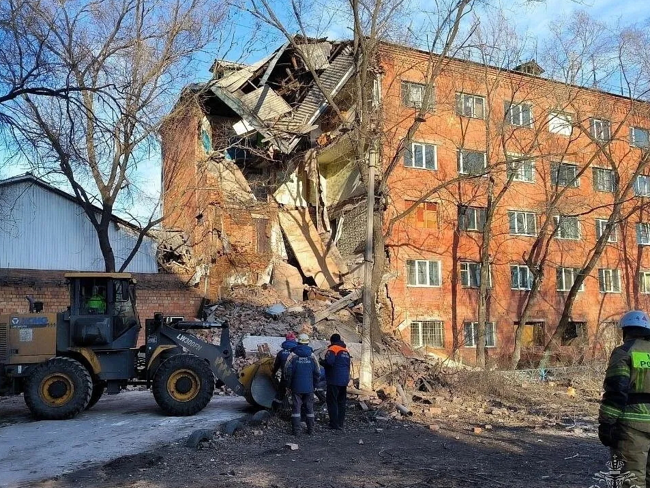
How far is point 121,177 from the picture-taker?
1859 centimetres

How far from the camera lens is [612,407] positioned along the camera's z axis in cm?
504

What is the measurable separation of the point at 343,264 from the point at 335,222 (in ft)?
8.11

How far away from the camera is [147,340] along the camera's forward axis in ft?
37.7

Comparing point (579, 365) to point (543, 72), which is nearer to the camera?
point (579, 365)

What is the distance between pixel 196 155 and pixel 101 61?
327 inches

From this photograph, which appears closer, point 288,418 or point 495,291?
point 288,418

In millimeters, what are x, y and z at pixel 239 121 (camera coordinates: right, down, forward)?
(-3600, -5148, 24904)

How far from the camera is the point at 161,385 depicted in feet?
35.2

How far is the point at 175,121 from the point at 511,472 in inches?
682

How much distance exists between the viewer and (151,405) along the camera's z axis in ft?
41.2

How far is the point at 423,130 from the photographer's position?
25.9 metres

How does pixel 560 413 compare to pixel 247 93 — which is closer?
pixel 560 413

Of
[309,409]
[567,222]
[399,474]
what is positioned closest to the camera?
[399,474]

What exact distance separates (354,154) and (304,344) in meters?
14.7

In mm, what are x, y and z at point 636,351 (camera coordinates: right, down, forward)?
(2639, 922, 5157)

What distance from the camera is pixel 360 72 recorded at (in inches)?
683

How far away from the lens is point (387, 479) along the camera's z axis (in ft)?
22.6

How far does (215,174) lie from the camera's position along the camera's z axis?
79.2ft

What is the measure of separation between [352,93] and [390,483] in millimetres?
18736

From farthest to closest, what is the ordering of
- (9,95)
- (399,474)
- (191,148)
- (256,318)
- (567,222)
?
1. (567,222)
2. (191,148)
3. (256,318)
4. (9,95)
5. (399,474)

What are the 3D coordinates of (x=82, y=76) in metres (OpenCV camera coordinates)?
(-5.84, -4.03, 14.11)

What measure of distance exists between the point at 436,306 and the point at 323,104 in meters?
9.61
